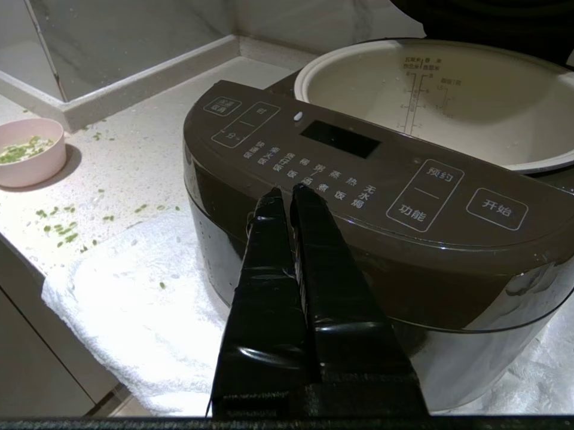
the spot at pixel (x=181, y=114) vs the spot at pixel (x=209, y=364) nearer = the spot at pixel (x=209, y=364)
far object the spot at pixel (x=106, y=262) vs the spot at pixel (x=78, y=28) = the spot at pixel (x=78, y=28)
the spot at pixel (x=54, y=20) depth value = 52.0 cm
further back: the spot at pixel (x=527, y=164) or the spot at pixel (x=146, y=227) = the spot at pixel (x=146, y=227)
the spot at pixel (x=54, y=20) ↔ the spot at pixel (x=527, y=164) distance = 59.9 cm
